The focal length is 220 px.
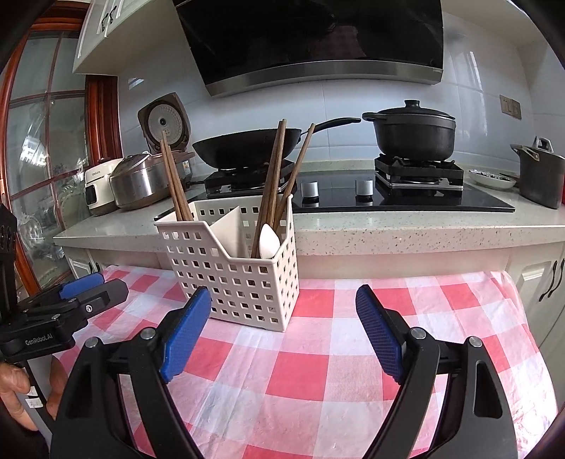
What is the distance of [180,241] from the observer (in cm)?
22.7

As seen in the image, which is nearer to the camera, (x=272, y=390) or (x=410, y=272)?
(x=272, y=390)

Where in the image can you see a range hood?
[318,39]

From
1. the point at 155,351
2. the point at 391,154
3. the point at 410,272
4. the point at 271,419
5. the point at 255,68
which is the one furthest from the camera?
the point at 255,68

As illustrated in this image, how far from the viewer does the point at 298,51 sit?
1.777ft

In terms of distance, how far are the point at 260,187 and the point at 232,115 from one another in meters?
0.509

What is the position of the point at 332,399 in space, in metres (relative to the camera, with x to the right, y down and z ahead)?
(0.045, 0.153, 0.155)

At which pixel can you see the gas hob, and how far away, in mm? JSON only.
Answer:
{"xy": [335, 198], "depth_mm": 393}

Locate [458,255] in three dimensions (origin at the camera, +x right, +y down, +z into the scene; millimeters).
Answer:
(275, 34, 260)

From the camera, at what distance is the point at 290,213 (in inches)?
9.58

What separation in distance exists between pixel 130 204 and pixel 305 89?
0.779 m

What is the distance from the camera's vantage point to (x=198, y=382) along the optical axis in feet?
0.593

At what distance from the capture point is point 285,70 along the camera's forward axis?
610 mm

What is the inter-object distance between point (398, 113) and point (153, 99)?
1.128 metres

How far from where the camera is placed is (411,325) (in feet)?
0.714

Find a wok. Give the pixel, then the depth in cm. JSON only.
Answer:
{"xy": [247, 150], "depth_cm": 46.4}

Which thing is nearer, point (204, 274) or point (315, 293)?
point (204, 274)

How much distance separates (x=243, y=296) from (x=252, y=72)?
0.763 meters

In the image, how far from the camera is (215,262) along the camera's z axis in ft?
0.734

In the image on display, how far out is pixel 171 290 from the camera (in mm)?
349
